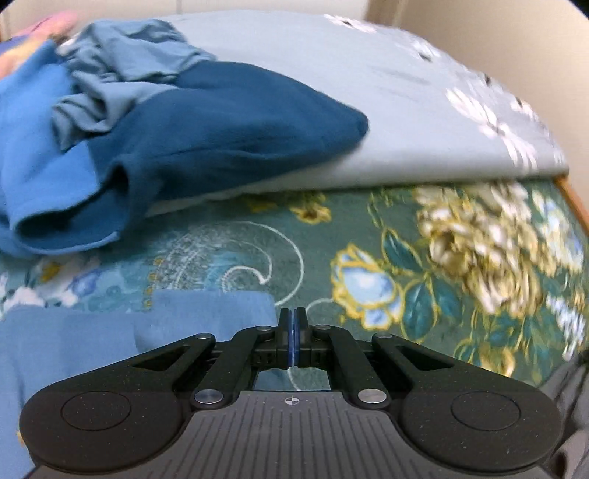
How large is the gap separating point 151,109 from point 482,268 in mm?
413

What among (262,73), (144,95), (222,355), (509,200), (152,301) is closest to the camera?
(222,355)

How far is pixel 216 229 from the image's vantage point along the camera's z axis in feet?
0.877

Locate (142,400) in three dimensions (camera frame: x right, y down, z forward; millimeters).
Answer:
(-34, 34, 50)

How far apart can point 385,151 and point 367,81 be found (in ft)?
0.633

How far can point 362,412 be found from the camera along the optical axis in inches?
2.02

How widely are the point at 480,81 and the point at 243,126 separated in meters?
0.807

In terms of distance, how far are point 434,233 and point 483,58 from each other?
223.3 centimetres

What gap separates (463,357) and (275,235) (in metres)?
0.228

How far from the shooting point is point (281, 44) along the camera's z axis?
0.482 meters

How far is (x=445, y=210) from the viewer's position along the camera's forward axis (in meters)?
0.324

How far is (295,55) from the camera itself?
0.434 metres

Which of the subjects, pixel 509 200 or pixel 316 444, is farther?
pixel 509 200

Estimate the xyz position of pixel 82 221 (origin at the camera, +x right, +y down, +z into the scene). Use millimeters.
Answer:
(-203, -30, 210)

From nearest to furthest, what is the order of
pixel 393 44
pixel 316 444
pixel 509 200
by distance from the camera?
pixel 316 444
pixel 509 200
pixel 393 44

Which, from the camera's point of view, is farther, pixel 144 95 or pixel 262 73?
pixel 262 73

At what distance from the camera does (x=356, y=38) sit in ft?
2.155

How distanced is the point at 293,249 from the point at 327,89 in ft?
0.828

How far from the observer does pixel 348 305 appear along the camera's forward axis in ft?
0.793

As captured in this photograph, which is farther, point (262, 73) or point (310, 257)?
point (262, 73)

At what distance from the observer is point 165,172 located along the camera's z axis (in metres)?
0.195

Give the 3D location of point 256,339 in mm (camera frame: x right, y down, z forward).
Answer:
(-12, 31, 94)

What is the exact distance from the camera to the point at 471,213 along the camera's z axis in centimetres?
33.1
